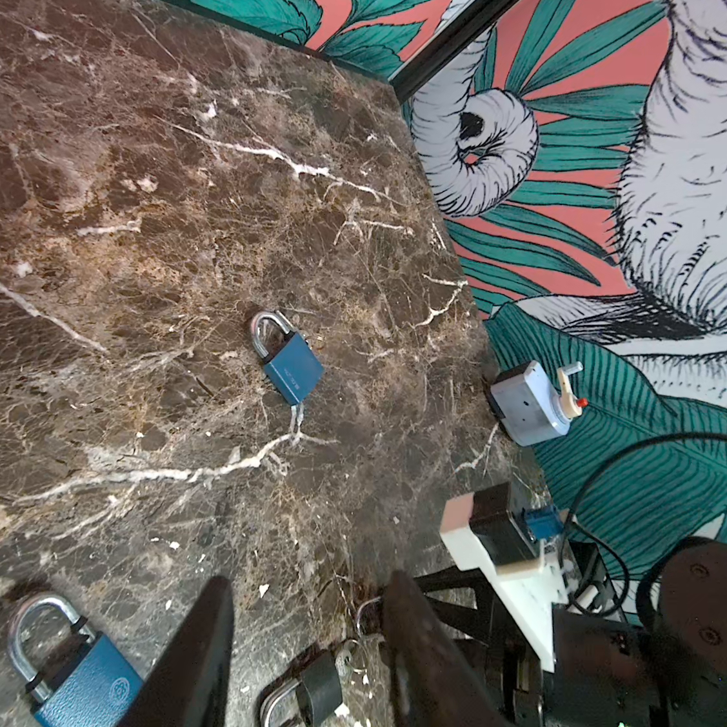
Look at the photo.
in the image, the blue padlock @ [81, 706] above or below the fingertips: below
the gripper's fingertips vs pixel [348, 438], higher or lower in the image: lower
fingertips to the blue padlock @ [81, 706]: 17.8 centimetres
